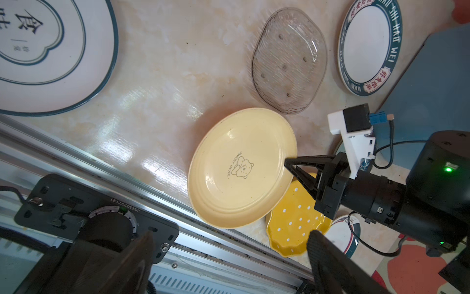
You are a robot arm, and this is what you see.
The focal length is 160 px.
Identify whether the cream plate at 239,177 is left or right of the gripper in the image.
Pretty sure it's right.
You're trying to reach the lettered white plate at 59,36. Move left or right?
Hmm, left.
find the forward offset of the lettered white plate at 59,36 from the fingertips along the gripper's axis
0.155 metres forward.
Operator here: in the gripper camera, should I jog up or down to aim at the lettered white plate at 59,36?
It has to go up to point at the lettered white plate at 59,36.
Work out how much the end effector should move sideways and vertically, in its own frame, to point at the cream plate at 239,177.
The alignment correction needed for the cream plate at 239,177 in the gripper's frame is 0.016 metres right and 0.096 metres down.
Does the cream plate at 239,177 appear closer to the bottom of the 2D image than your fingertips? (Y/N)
N.
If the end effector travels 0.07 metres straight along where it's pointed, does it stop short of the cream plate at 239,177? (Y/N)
Y
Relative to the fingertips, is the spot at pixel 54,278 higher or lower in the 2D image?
The spot at pixel 54,278 is lower in the 2D image.
